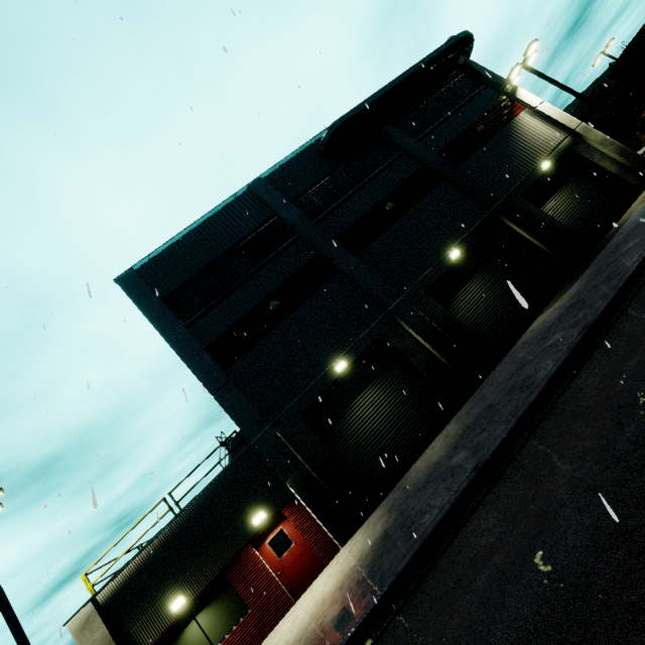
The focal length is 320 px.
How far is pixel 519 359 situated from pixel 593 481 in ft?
25.0

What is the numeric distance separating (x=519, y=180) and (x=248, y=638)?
23348 mm

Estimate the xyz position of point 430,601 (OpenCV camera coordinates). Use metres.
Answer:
(1.91, 4.90, 5.67)

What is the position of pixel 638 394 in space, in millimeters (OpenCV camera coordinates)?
(5335, 1217, 5445)

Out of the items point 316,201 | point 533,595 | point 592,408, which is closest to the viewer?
point 533,595

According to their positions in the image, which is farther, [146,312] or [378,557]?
[146,312]

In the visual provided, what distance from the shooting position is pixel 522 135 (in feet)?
61.2

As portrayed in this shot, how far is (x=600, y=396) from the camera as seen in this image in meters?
6.30

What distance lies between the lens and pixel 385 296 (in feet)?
48.5

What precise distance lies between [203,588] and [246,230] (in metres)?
14.8

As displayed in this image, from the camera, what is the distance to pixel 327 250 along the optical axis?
1568 centimetres

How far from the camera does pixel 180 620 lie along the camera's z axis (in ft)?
35.8

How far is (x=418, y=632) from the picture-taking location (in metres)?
5.30

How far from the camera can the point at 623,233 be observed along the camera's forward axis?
13602 millimetres

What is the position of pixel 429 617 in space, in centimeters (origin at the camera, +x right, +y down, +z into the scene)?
(179, 491, 537)

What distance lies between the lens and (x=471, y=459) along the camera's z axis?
27.1 ft

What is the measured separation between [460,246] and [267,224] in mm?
9720

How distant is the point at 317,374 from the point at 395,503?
554 centimetres

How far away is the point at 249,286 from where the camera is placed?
15.2m

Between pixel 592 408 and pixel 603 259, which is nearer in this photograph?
pixel 592 408

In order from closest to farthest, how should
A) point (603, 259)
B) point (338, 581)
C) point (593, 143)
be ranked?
1. point (338, 581)
2. point (603, 259)
3. point (593, 143)

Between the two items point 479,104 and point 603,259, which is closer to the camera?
point 603,259

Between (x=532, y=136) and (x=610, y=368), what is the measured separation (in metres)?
17.7
